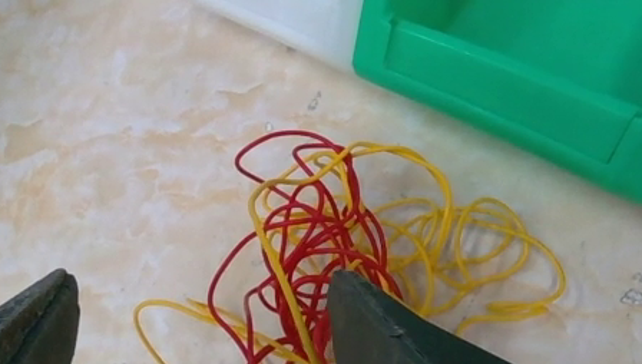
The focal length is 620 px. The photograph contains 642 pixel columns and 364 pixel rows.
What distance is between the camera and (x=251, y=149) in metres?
0.305

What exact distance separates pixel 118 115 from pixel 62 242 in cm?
8.0

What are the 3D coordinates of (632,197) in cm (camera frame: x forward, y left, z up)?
(21.6, -9.9, -0.5)

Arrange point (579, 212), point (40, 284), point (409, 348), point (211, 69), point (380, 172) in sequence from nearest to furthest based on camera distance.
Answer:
point (409, 348) < point (40, 284) < point (579, 212) < point (380, 172) < point (211, 69)

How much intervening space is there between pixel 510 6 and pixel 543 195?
3.58 inches

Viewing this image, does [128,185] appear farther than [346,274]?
Yes

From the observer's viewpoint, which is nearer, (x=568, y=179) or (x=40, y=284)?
(x=40, y=284)

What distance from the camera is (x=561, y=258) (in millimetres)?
242

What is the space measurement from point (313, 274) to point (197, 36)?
18.0cm

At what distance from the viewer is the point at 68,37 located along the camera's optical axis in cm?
39.0

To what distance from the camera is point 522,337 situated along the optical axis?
0.766ft

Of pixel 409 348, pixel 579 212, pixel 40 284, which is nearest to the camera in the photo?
pixel 409 348

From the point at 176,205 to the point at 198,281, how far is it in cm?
4.4

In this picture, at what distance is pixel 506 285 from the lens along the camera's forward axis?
0.243 m

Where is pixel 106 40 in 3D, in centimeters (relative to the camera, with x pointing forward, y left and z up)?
(37.5, 13.5, 8.9)

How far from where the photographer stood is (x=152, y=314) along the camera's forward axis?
282mm

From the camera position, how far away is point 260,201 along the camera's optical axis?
0.954ft

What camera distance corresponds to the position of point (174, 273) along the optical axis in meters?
0.289

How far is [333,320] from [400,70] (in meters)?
0.134

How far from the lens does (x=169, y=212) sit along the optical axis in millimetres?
304

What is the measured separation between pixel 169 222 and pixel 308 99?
0.092 metres

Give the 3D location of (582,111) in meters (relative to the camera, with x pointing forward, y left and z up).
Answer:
(0.218, -0.084, 0.023)

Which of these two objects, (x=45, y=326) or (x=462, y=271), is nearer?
(x=45, y=326)
